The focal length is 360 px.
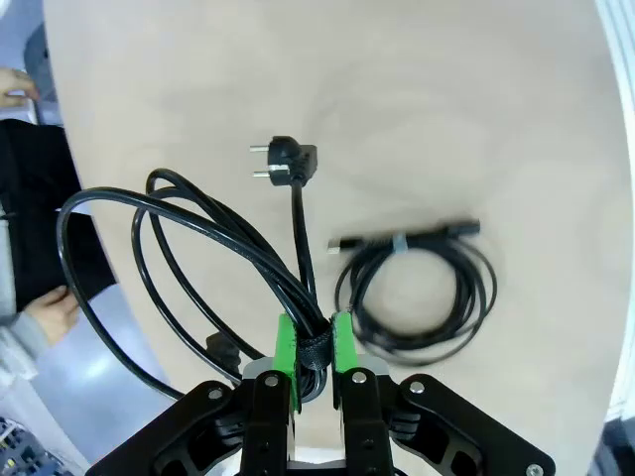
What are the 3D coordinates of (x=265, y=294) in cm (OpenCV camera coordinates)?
(-5.3, 5.1, 36.9)

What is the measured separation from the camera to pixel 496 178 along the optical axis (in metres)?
0.289

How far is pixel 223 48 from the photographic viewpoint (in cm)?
29.2

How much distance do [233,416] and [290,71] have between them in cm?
28.1

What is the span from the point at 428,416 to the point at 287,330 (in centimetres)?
6.4

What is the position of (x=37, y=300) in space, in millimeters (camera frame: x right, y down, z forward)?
(-438, 88, 440)

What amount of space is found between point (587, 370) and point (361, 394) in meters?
0.412

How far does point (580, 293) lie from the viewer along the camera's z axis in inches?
12.04

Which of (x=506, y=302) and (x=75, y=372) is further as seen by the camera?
(x=75, y=372)

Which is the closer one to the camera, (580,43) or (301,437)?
(580,43)

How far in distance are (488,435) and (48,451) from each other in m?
4.600

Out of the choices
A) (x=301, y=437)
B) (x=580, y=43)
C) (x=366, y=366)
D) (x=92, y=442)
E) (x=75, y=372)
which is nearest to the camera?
(x=366, y=366)

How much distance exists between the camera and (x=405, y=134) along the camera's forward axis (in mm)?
293

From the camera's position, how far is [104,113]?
33.3cm

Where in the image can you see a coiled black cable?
(188,253)

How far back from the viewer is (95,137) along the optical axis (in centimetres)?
34.4

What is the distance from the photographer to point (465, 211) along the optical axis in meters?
0.305

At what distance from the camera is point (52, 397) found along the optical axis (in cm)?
215.7
